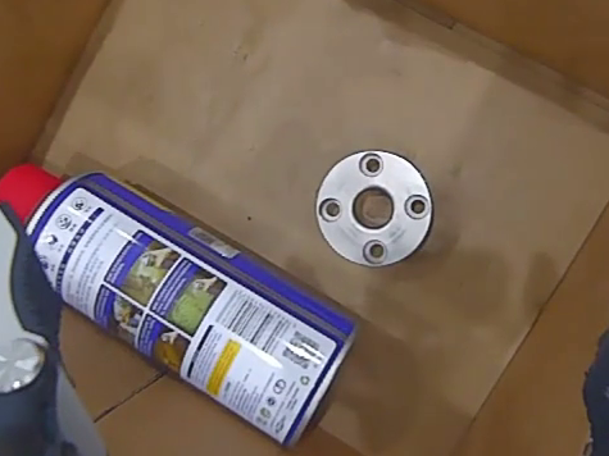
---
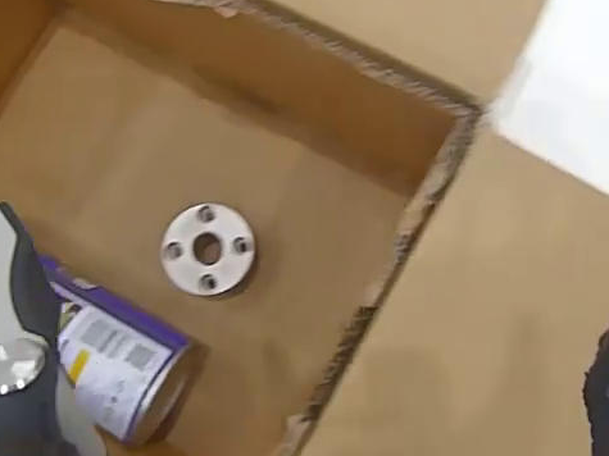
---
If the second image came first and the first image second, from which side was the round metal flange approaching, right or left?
left
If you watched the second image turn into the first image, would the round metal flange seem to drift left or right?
right
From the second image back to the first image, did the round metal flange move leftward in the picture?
no
